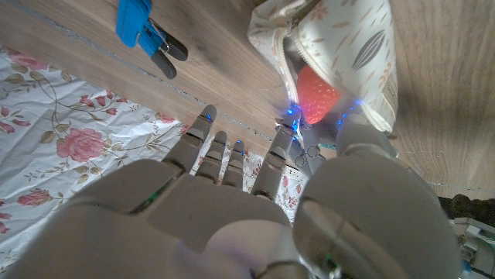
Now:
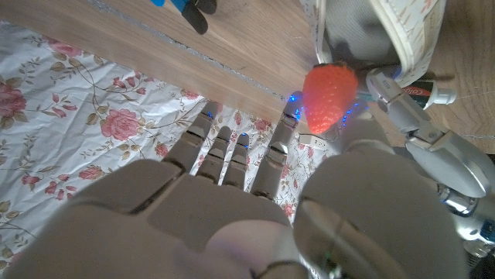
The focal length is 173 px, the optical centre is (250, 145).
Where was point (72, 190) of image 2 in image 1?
[5, 218]
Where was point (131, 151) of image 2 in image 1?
[89, 174]
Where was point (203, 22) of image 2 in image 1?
[171, 69]
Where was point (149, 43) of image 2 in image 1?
[122, 70]
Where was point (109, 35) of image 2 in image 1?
[79, 57]
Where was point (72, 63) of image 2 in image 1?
[33, 76]
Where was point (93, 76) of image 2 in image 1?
[57, 92]
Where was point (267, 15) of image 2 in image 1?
[236, 69]
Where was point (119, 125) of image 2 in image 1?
[80, 146]
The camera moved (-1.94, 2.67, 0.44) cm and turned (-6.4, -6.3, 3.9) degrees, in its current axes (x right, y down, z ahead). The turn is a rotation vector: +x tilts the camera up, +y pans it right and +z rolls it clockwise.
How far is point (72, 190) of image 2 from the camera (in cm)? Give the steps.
In image 1: (5, 218)
Lens distortion: small, but non-square pixels can throw off triangulation
Estimated depth: about 41.2 cm
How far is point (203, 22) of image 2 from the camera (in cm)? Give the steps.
In image 1: (171, 69)
Lens distortion: small, but non-square pixels can throw off triangulation
Estimated depth: about 17.2 cm
